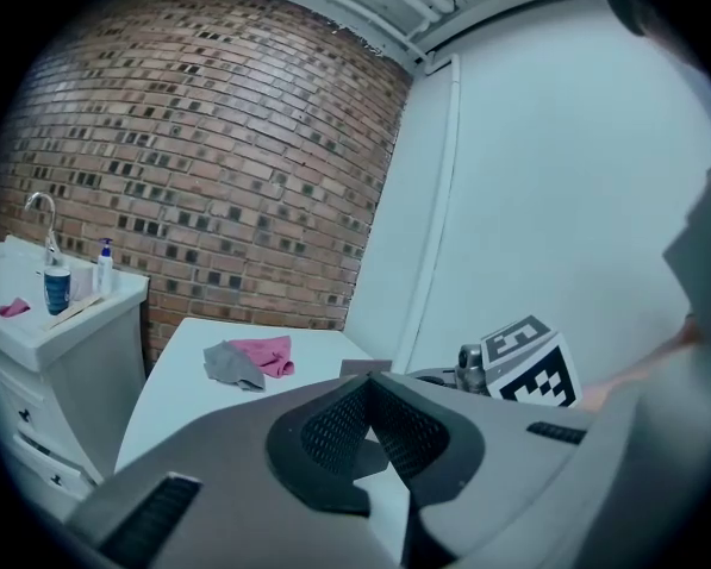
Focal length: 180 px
i need the depth for the surface at (382, 244)
I need it in centimeters. Digits only.
76.7
Determine whether the surface at (410, 350) is positioned at a distance of less than 69 centimetres from the camera.
yes
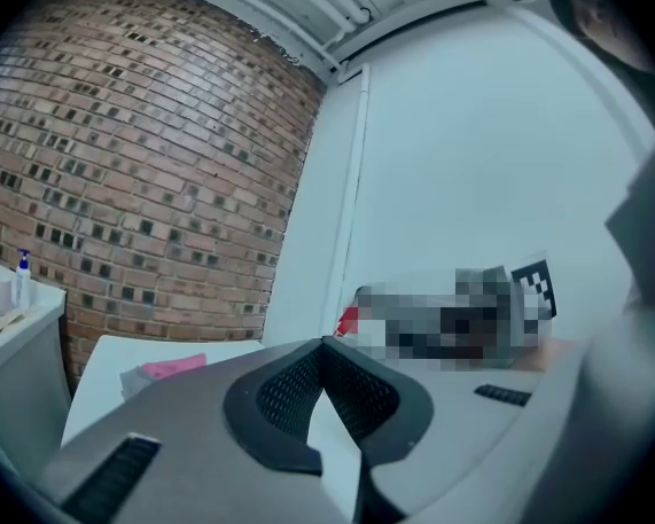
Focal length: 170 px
i need the depth for the surface at (341, 281)
I need it in centimeters. Digits only.
54.2
Determine whether the surface at (402, 236) is positioned at a distance of less than 30 centimetres from the camera.
no
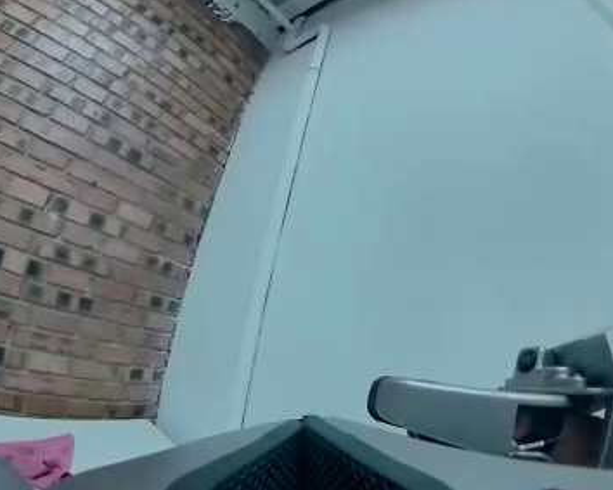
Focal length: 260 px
i need the depth for the surface at (333, 222)
I need it in centimeters. Digits only.
60.3
Determine whether the surface at (120, 409) is positioned at a distance of less than 25 centimetres from the camera.
no
